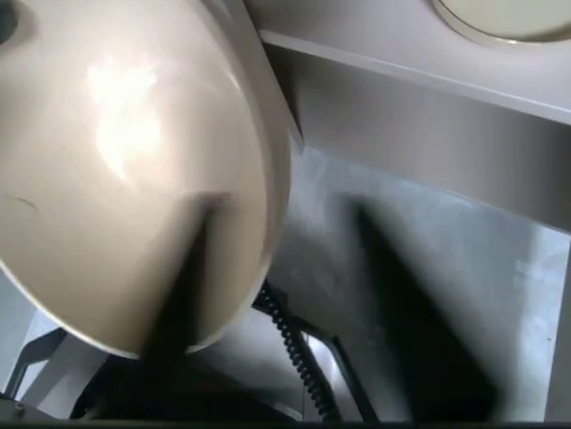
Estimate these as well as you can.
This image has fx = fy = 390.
What's the camera-distance offset of the point near (x=377, y=54) beyond the spot at pixel (x=111, y=92)?
About 18.6 centimeters.
what is distance between the spot at pixel (x=355, y=315) and the spot at pixel (x=568, y=85)
About 50.3 centimeters, straight-line.
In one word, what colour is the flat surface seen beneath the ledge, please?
Grey
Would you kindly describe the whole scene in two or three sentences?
A large, shiny cream-coloured bowl-like object fills the left side of the view, with a pale ledge at the upper right holding part of a round, light-coloured item. Below are a grey surface, a coiled black cord and some dark frame-like parts. Two blurry dark gripper fingers reach in from the bottom.
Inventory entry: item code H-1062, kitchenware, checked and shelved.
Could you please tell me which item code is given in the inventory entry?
Item code H-1062
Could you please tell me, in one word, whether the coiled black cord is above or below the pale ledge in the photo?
Below
I'm wondering how far the spot at pixel (x=30, y=210) is from the point near (x=377, y=54).
About 28.3 centimeters apart.
